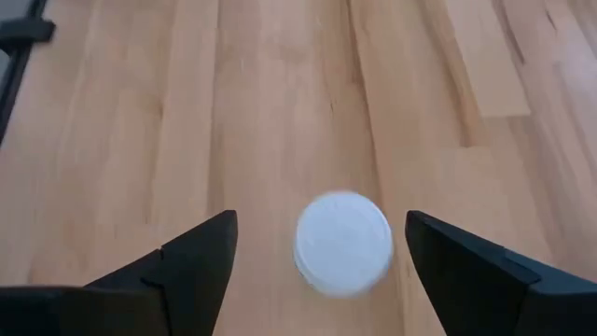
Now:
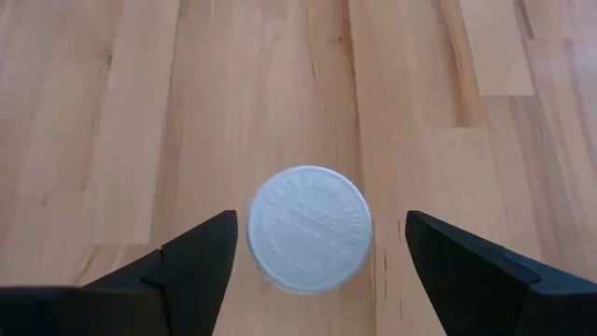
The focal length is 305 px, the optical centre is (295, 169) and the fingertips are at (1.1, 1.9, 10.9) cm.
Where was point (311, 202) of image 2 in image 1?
[341, 221]
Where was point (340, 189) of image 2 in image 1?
[362, 209]
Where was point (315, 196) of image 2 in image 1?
[343, 217]
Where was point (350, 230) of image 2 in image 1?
[373, 241]
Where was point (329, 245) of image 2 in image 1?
[357, 254]
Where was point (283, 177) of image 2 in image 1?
[316, 204]
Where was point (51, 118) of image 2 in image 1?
[117, 163]
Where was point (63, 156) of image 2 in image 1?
[129, 194]
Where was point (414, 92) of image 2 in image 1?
[422, 120]
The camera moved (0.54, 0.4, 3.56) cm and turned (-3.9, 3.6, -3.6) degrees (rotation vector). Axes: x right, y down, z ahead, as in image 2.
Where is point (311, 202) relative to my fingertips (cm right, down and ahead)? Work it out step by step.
Same point in image 1: (341, 221)
Lens distortion: small
Without the rotation = (341, 221) rotated by (3.9, -3.6, 3.6) degrees = (319, 202)
Disparity in x = 319 - 311 = 8 px, too small to triangulate
Depth: about 10.5 cm
Right of the camera = (x - centre x) * depth / focal length = (311 - 295) * 10.5 / 305 = 0.6 cm
Down from the camera = (y - centre y) * depth / focal length = (202 - 169) * 10.5 / 305 = 1.1 cm
Offset = (right, down, depth) - fingertips = (0.6, 1.1, 10.5) - (1.1, 1.9, 10.9) = (-0.5, -0.8, -0.4) cm
Between the fingers? yes
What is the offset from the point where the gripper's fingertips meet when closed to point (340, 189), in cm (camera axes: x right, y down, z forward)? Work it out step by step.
Same point in image 1: (362, 209)
Lens distortion: small
Without the rotation = (362, 209) rotated by (3.9, -3.6, 3.6) degrees = (340, 191)
Disparity in y = 191 - 189 = 2 px, too small to triangulate
Depth: about 10.7 cm
Right of the camera = (x - centre x) * depth / focal length = (340 - 295) * 10.7 / 305 = 1.6 cm
Down from the camera = (y - centre y) * depth / focal length = (189 - 169) * 10.7 / 305 = 0.7 cm
Offset = (right, down, depth) - fingertips = (1.6, 0.7, 10.7) - (1.1, 1.9, 10.9) = (0.5, -1.2, -0.2) cm
Between the fingers? maybe
